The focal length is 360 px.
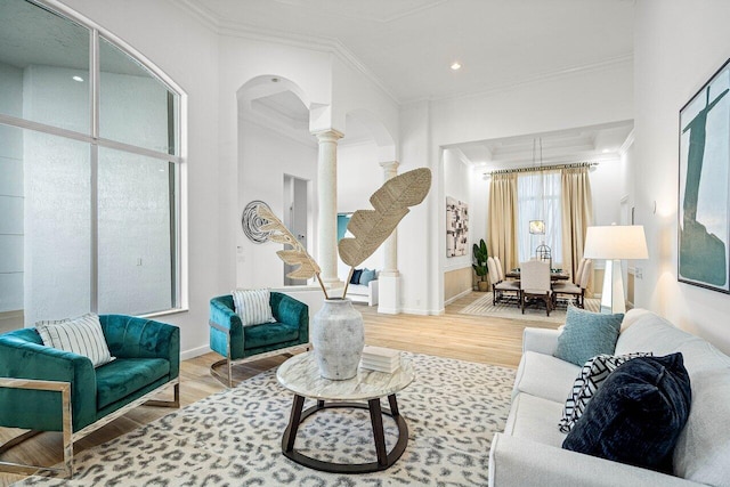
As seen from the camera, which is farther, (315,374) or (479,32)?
(479,32)

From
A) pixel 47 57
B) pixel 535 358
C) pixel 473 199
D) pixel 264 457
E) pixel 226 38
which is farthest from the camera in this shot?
pixel 473 199

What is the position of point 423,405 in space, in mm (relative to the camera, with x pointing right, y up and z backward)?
(434, -1196, -2674)

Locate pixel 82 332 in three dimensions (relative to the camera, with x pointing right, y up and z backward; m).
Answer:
(-1.84, -0.58, -2.36)

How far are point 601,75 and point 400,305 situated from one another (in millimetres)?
4493

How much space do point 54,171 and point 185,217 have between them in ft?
3.61

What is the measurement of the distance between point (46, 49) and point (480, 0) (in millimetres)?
3910

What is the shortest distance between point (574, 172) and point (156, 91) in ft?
28.1

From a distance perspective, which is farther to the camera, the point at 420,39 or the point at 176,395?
the point at 420,39

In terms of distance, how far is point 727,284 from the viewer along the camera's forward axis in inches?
62.7

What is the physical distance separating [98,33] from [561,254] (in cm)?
924

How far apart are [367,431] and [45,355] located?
6.11ft

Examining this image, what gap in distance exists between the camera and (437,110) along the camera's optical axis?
6109mm

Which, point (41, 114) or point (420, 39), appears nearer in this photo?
point (41, 114)

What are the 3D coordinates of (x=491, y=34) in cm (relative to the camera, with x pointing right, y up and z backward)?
(149, 247, -429)

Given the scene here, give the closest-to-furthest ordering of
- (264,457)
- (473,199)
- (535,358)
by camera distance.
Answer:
(264,457), (535,358), (473,199)

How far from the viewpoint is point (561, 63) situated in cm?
494

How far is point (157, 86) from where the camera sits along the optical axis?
362cm

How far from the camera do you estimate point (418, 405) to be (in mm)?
2672

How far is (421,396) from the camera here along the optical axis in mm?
2830

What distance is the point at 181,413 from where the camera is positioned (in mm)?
2543

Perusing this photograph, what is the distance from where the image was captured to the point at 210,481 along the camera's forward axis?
1.81 m

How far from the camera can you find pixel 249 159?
6301 mm
